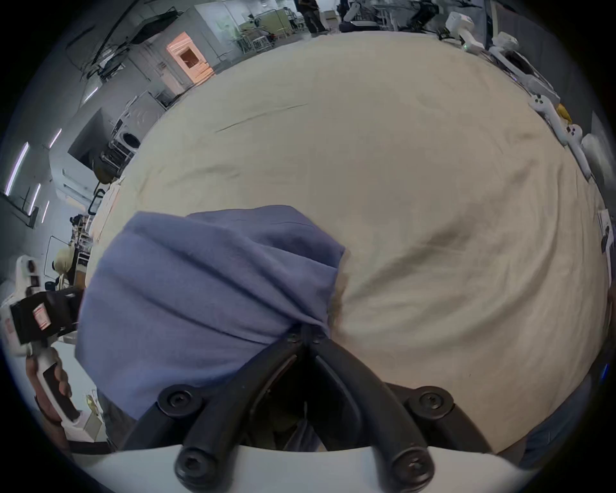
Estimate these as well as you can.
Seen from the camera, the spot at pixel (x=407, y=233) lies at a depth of 10.1 cm.
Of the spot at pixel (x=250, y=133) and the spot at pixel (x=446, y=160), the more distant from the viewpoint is the spot at pixel (x=250, y=133).
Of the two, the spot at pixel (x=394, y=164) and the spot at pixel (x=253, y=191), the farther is the spot at pixel (x=253, y=191).
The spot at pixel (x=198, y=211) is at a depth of 15.9 cm.
